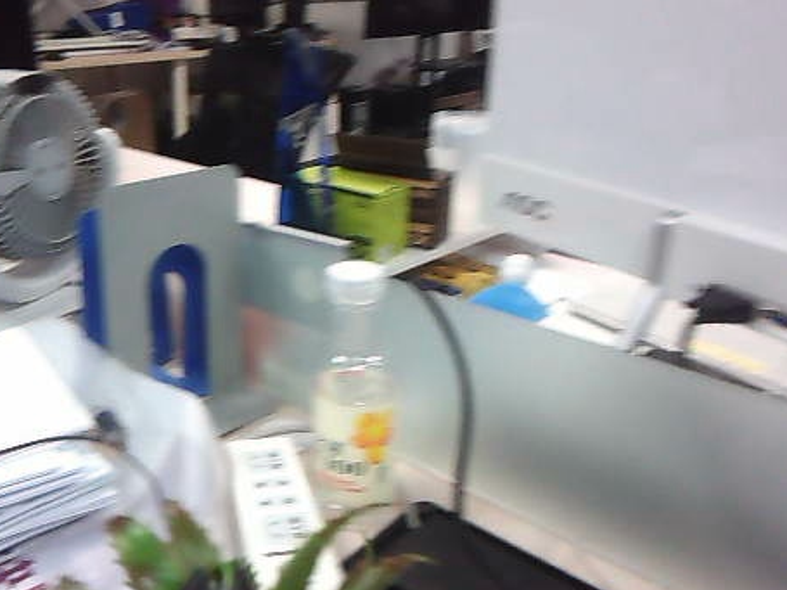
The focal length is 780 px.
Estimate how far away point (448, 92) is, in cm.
432.6
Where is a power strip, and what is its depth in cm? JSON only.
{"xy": [275, 507], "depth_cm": 55.7}
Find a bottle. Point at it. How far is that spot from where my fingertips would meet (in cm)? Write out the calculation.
Where the fingertips would meet: pixel (218, 578), depth ~ 9.6 cm
Bottle: pixel (353, 397), depth ~ 56.2 cm
Ahead = object depth - fingertip depth = 56.2 - 9.6 = 46.6 cm
Right of the fingertips ~ 5.3 cm
Down from the fingertips ~ 5.2 cm
Straight-line distance = sqrt(ahead**2 + right**2 + down**2) = sqrt(46.6**2 + 5.3**2 + 5.2**2) = 47.2 cm
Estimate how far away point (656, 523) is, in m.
0.545
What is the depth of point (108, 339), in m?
0.671
